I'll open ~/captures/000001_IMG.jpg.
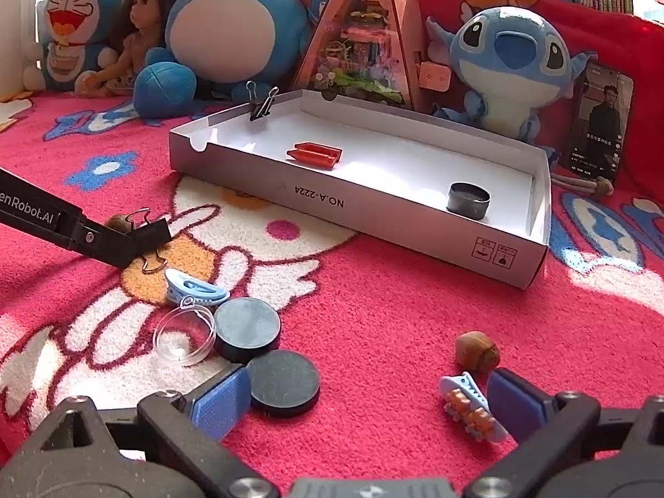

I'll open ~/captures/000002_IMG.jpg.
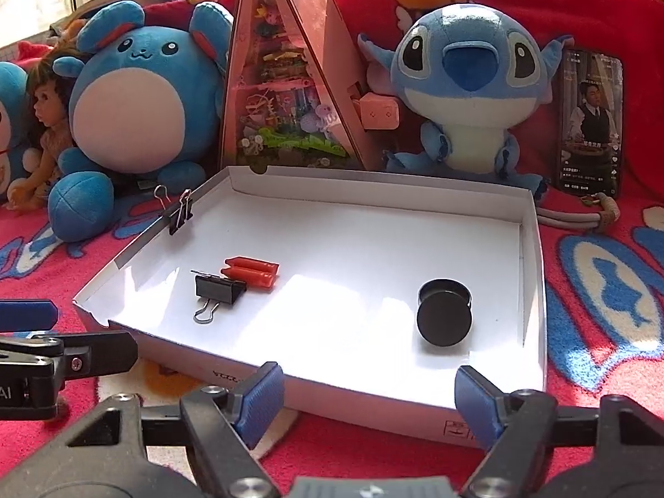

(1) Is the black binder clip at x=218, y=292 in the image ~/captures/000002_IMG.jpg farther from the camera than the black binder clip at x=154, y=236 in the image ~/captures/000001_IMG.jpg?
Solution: Yes
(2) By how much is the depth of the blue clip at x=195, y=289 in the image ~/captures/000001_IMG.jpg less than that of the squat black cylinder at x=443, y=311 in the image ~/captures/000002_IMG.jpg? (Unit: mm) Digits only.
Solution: 45
